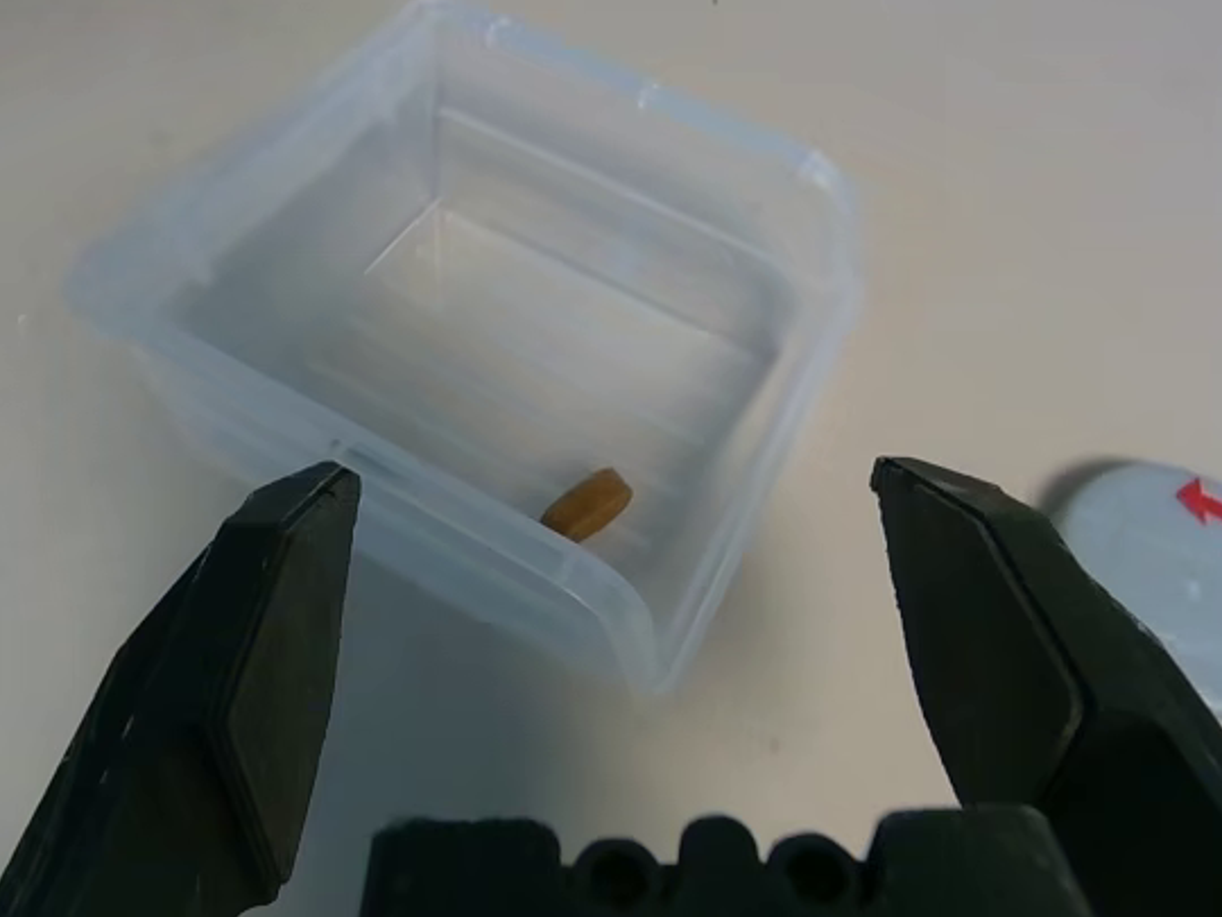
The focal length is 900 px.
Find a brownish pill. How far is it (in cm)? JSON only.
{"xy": [589, 503], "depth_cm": 18.1}
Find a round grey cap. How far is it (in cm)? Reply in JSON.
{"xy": [1175, 601], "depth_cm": 17.9}
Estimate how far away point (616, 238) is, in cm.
22.3
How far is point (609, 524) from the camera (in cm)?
18.7
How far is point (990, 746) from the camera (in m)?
0.091
